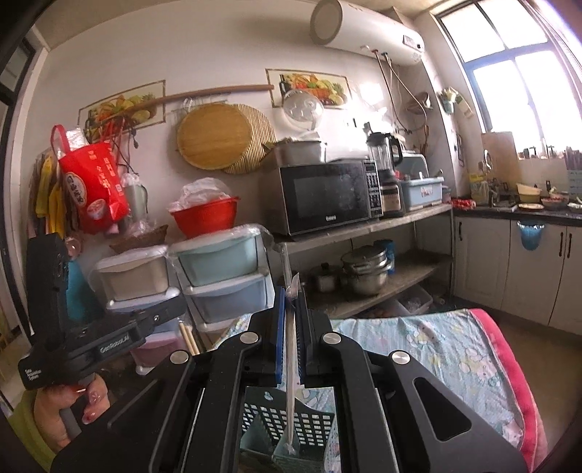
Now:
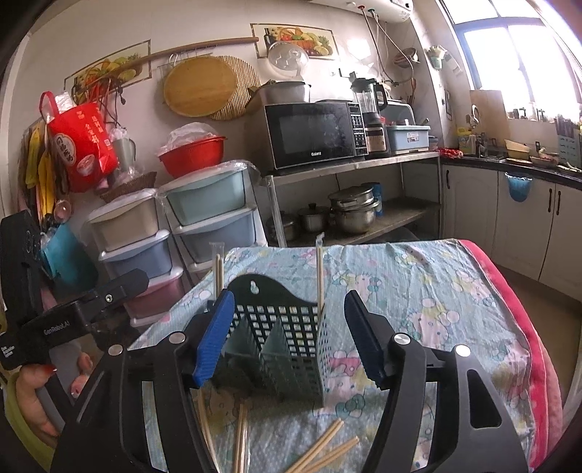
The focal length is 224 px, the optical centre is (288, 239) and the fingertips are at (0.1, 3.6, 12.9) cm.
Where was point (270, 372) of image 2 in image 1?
[282, 468]
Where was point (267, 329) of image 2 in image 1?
[280, 427]
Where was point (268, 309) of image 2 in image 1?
[281, 412]
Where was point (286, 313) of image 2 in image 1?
[297, 417]
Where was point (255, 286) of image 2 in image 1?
[269, 395]
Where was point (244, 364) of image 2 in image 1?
[258, 457]
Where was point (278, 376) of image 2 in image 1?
[289, 470]
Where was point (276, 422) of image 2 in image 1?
out of view
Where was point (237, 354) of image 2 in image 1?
[250, 450]
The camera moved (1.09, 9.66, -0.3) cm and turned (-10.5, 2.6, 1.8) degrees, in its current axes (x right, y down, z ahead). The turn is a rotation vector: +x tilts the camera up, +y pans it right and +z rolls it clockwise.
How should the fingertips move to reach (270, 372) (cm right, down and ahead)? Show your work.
In image 1: (282, 468)
Lens distortion: too large to triangulate
Estimated depth ≈ 22.3 cm
Right of the camera ≈ -2.2 cm
Down from the camera ≈ 15.3 cm
Offset = (right, down, depth) - fingertips = (-2.2, 15.3, 22.3) - (0.1, 3.6, 12.9) = (-2.3, 11.7, 9.4) cm
Between the fingers? no
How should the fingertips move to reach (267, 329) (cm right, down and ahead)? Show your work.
In image 1: (280, 427)
Lens distortion: too large to triangulate
Estimated depth ≈ 28.8 cm
Right of the camera ≈ -2.9 cm
Down from the camera ≈ 12.4 cm
Offset = (right, down, depth) - fingertips = (-2.9, 12.4, 28.8) - (0.1, 3.6, 12.9) = (-3.0, 8.8, 15.9) cm
Between the fingers? no
